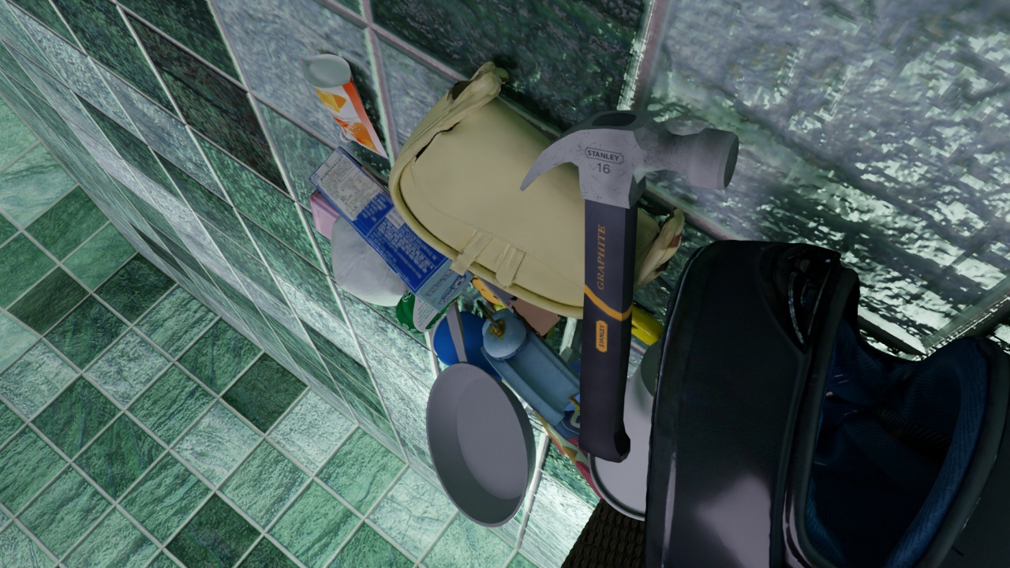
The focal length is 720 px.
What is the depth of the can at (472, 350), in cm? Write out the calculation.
Endpoints: (443, 317), (503, 381)
True size ≈ 11.6 cm
Apparent size = sqrt((503 - 443)^2 + (381 - 317)^2) = 88 px
Depth = focal length * true size / apparent size = 720 * 11.6 / 88 = 94.9 cm
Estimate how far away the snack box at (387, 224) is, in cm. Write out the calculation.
Endpoints: (324, 162), (456, 297)
True size ≈ 20.3 cm
Apparent size = sqrt((456 - 324)^2 + (297 - 162)^2) = 189 px
Depth = focal length * true size / apparent size = 720 * 20.3 / 189 = 77.3 cm
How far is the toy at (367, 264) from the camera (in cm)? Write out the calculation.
Endpoints: (331, 232), (397, 303)
True size ≈ 11.8 cm
Apparent size = sqrt((397 - 331)^2 + (303 - 232)^2) = 97 px
Depth = focal length * true size / apparent size = 720 * 11.8 / 97 = 87.6 cm
